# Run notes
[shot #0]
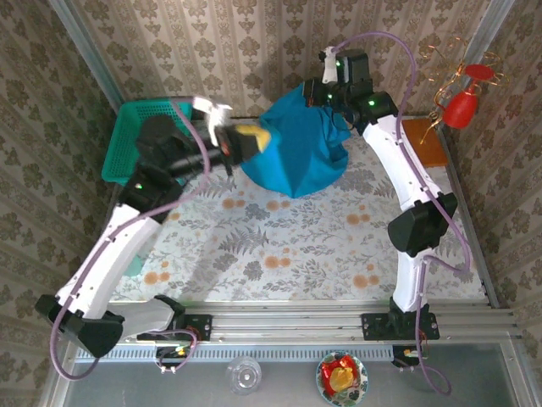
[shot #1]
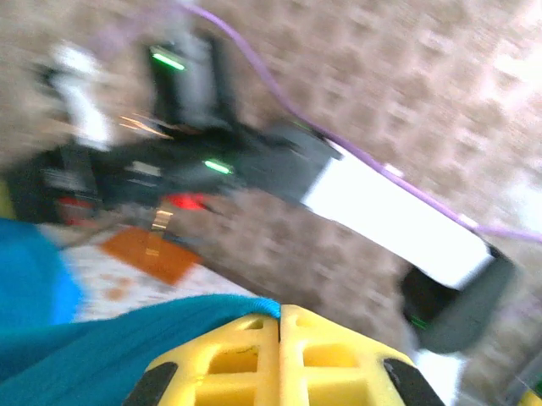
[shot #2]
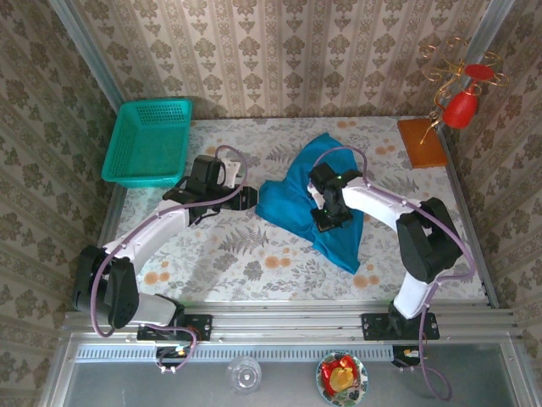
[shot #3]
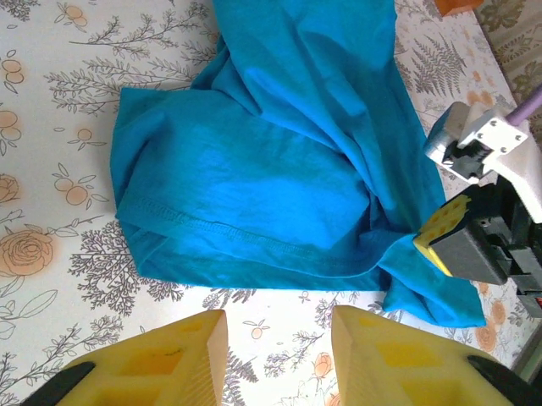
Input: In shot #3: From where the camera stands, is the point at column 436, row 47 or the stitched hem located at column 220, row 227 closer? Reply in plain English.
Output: The stitched hem located at column 220, row 227 is nearer.
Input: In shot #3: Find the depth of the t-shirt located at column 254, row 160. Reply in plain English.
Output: 23.1 cm, roughly.
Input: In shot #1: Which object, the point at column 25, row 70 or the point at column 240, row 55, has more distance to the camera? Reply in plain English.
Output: That's the point at column 240, row 55.
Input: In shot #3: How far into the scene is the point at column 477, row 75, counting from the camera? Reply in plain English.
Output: Approximately 52.0 cm.
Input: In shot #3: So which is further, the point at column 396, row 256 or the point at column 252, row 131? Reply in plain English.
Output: The more distant is the point at column 396, row 256.
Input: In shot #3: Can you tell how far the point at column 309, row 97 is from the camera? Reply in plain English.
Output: I'd estimate 23.5 cm.
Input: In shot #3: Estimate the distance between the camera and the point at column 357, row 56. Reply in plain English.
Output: The camera is 30.7 cm from the point at column 357, row 56.
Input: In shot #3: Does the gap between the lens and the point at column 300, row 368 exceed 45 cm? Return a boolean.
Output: false
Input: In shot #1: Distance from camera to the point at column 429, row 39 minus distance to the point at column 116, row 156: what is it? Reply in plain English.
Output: Around 35.6 cm, I think.
